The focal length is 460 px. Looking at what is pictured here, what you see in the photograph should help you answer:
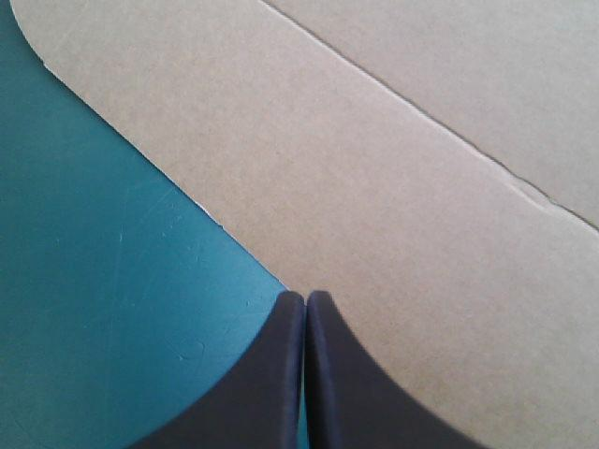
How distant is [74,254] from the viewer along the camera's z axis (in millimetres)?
227

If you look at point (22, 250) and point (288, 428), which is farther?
point (22, 250)

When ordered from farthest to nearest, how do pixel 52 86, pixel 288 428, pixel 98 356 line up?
pixel 52 86
pixel 98 356
pixel 288 428

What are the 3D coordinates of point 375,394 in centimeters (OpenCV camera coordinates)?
(1.2, 3.1, 7.4)

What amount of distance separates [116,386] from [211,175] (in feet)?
0.345

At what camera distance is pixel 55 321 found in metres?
0.217

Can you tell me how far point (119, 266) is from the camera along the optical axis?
22.3 cm

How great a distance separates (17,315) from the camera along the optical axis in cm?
21.9

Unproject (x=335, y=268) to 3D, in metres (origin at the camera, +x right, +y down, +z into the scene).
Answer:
(0.017, 0.031, 0.213)

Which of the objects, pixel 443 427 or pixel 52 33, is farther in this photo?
pixel 52 33

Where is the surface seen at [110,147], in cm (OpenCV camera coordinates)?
(-9.8, -2.9, 24.4)

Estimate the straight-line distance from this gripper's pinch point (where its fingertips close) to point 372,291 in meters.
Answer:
0.092

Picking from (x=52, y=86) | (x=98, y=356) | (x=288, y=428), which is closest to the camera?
(x=288, y=428)

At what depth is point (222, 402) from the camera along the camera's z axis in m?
0.071

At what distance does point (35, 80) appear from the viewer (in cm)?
26.2

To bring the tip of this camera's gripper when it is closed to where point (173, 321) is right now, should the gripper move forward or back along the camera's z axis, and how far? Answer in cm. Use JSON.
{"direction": "forward", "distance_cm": 9.0}

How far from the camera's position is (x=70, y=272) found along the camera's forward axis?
22.4 cm

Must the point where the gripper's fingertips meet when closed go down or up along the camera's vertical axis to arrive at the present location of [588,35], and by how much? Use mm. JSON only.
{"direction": "up", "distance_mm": 117}

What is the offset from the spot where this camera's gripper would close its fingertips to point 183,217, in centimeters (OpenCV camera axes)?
(-5.8, -2.5, 10.6)

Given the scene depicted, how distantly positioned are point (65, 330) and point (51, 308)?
13 mm

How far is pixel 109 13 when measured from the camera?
0.884 ft

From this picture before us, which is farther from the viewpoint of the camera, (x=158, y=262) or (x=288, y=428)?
(x=158, y=262)

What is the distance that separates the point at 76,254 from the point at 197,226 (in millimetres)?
60

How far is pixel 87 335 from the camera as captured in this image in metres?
0.214

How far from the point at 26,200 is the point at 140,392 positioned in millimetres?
114

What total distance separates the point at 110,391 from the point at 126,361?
0.014 meters
